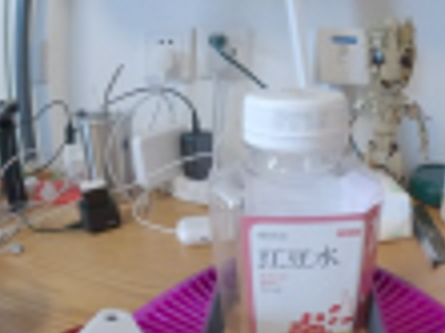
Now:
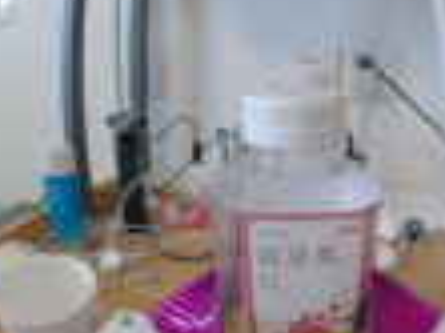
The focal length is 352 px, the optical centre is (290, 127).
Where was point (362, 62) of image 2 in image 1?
[215, 41]
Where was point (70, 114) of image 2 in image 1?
out of view
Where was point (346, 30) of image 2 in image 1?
[202, 11]
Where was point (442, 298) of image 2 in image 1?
hidden
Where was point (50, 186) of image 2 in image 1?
out of view
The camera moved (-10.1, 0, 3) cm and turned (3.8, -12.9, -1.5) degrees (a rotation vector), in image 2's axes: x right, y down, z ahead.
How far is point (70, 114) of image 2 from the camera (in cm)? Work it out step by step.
Same point in image 1: out of view, so can't triangulate
Depth by eye ≈ 37.4 cm
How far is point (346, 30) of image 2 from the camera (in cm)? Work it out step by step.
Same point in image 1: (202, 11)
Lens distortion: too large to triangulate
Depth by eye ≈ 52.2 cm
